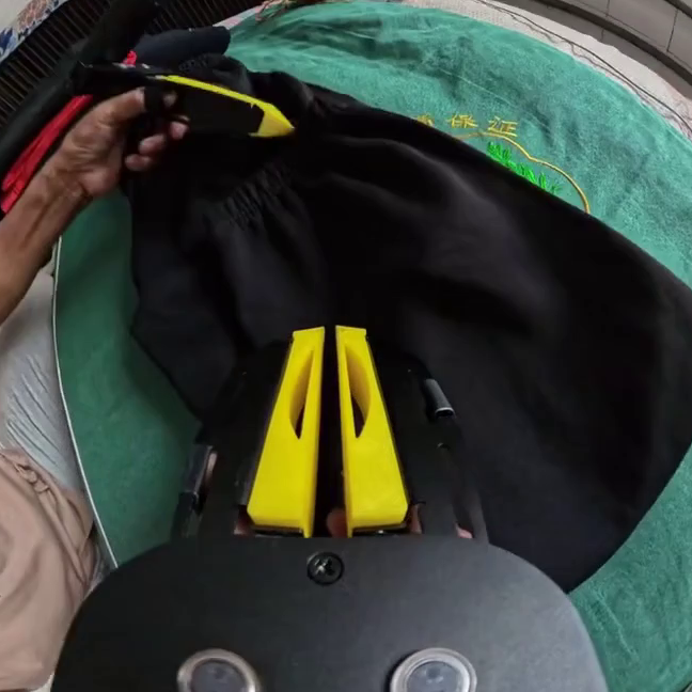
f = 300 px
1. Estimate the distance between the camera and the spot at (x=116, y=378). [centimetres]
The range from the camera to the spot at (x=116, y=378) is 23.1cm.
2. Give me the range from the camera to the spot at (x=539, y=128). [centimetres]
The z-distance from the camera to the spot at (x=539, y=128) is 19.8cm.
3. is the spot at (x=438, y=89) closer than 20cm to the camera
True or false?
False
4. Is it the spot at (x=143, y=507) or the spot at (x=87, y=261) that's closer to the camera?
Comparing the spot at (x=143, y=507) and the spot at (x=87, y=261), the smaller distance from the camera belongs to the spot at (x=143, y=507).
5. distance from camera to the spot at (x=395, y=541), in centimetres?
The spot at (x=395, y=541) appears at a camera distance of 4.9cm.
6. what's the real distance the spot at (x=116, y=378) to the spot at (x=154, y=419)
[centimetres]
The direct distance between the spot at (x=116, y=378) and the spot at (x=154, y=419) works out to 6.7cm.
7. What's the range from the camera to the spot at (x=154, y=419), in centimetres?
The camera sees the spot at (x=154, y=419) at a depth of 21.3cm.
